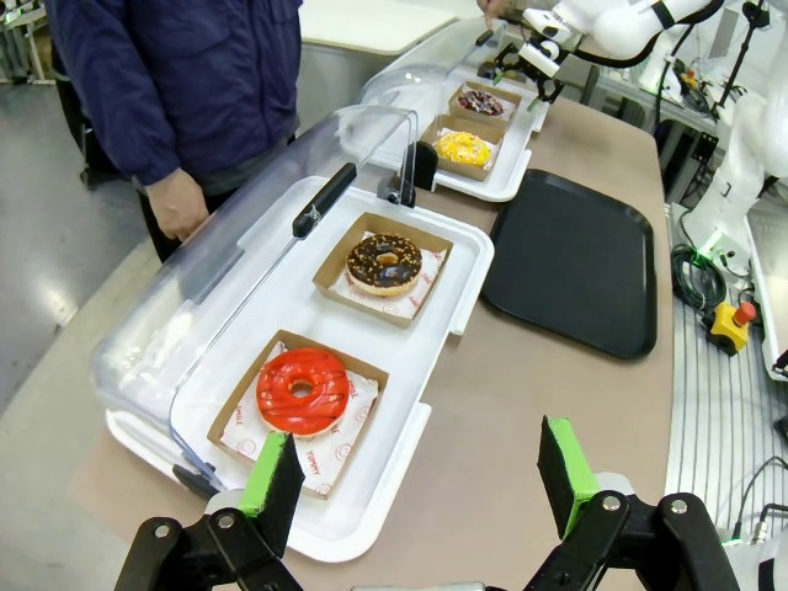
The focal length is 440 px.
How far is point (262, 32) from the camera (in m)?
0.517
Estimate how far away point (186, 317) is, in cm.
33.5
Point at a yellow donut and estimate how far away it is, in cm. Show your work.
Pixel: (458, 147)
Endpoints: (437, 144), (490, 151)
Apparent span = √((490 − 437)² + (151 − 144)²) = 53 px
Physical span ≈ 9.0 cm
Depth = focal length × physical span ÷ apparent span = 440 × 9.0 ÷ 53 = 74.7 cm
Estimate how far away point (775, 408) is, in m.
0.638
